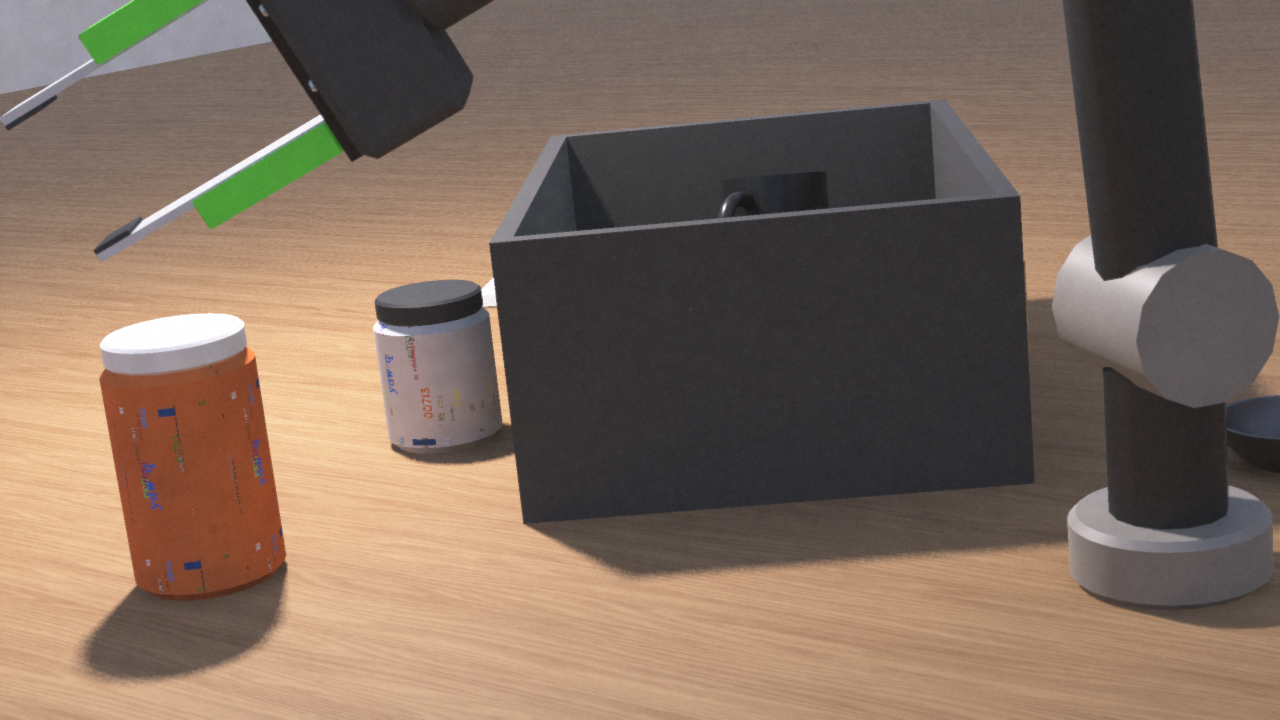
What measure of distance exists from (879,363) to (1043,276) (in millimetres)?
542

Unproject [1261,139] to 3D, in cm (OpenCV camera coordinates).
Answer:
(67.5, -23.9, 212.6)

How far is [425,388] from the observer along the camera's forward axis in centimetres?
129.4

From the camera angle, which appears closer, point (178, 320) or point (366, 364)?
point (178, 320)

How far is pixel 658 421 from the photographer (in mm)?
1137

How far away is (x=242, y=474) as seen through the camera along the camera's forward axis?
1.08 meters

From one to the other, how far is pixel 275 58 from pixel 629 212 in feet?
9.43

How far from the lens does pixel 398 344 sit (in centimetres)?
129.1

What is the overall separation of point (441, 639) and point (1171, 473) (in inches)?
14.66

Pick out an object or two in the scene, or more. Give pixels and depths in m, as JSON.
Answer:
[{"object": "jar", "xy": [191, 456], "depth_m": 1.063}]

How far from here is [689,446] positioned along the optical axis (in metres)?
1.14

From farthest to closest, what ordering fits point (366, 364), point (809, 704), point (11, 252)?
point (11, 252)
point (366, 364)
point (809, 704)

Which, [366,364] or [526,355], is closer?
[526,355]

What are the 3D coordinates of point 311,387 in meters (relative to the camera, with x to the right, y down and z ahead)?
(-0.253, 0.021, 1.511)

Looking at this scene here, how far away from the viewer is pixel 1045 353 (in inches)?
55.07

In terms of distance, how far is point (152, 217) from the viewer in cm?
80.0

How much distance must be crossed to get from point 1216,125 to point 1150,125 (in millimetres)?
1417

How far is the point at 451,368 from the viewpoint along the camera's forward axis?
4.240 ft
